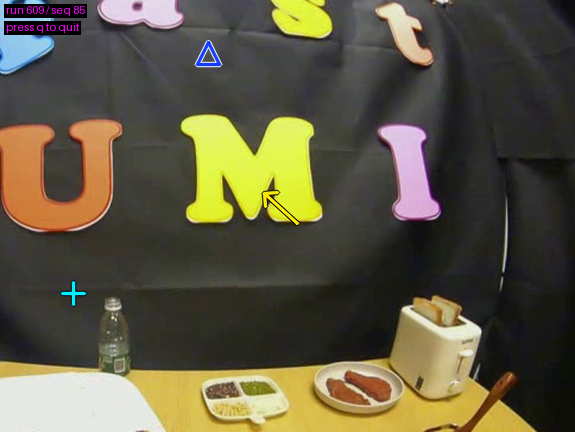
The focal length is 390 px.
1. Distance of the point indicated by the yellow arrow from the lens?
97.4 cm
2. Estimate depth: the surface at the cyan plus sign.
78.9 cm
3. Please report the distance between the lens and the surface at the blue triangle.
95.0 cm
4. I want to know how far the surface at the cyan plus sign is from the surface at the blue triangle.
80.9 cm
